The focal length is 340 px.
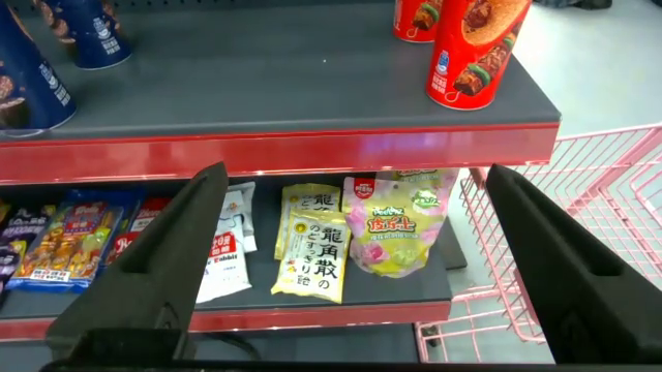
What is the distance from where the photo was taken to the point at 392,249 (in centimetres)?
62.2

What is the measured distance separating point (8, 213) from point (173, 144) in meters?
0.716

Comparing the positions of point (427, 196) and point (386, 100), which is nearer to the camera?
point (386, 100)

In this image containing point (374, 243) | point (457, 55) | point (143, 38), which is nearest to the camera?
point (457, 55)

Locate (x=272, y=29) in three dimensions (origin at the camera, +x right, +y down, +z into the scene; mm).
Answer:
(-77, -206, 444)

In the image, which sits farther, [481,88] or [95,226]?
[95,226]

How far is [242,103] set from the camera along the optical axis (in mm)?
333

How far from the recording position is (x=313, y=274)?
2.142ft

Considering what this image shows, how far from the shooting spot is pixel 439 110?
1.038ft

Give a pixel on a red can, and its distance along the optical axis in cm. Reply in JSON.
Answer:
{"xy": [476, 52], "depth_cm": 27.4}

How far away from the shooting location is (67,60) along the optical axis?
0.397 m

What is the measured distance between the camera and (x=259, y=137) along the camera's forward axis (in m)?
0.308

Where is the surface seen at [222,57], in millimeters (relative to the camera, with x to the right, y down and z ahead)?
(-128, -151, 397)

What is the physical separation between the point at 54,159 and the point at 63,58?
171mm

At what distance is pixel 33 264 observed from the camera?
658 millimetres

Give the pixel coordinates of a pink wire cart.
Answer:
[598, 190]

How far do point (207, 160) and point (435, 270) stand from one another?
1.728 ft

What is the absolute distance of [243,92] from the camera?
346mm

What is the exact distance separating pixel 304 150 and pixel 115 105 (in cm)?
19.9
